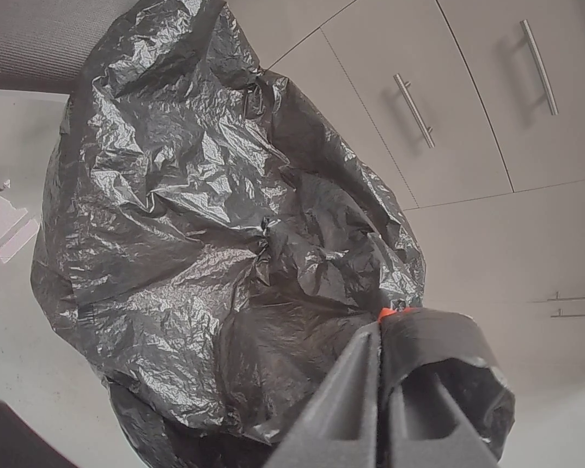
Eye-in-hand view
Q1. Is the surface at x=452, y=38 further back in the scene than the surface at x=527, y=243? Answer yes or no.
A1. no

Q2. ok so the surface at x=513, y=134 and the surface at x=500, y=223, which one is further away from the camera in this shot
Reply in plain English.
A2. From the camera's viewpoint, the farther of the surface at x=513, y=134 and the surface at x=500, y=223 is the surface at x=500, y=223.

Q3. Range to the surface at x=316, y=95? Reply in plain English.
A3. The surface at x=316, y=95 sits 57.5 centimetres from the camera.

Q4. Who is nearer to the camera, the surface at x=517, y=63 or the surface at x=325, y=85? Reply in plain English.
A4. Between the surface at x=517, y=63 and the surface at x=325, y=85, the lens is nearest to the surface at x=517, y=63.

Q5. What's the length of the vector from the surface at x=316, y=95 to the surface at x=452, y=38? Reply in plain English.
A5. The surface at x=452, y=38 lies at a distance from the surface at x=316, y=95 of about 32.1 centimetres.

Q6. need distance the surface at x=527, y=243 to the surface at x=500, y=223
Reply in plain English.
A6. The estimated distance from the surface at x=500, y=223 to the surface at x=527, y=243 is 8.3 centimetres.

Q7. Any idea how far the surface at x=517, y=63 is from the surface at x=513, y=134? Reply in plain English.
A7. distance from the surface at x=517, y=63 to the surface at x=513, y=134 is roughly 12.4 centimetres

